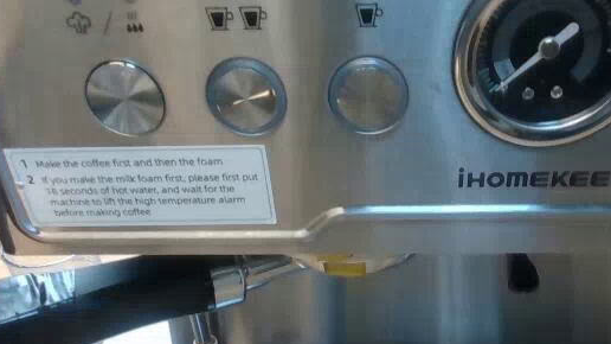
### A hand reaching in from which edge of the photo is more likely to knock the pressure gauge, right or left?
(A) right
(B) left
(A) right

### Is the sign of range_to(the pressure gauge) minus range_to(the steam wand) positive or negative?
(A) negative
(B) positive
(A) negative

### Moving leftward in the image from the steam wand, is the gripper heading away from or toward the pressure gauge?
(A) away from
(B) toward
(A) away from

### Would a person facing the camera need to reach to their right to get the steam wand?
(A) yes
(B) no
(A) yes

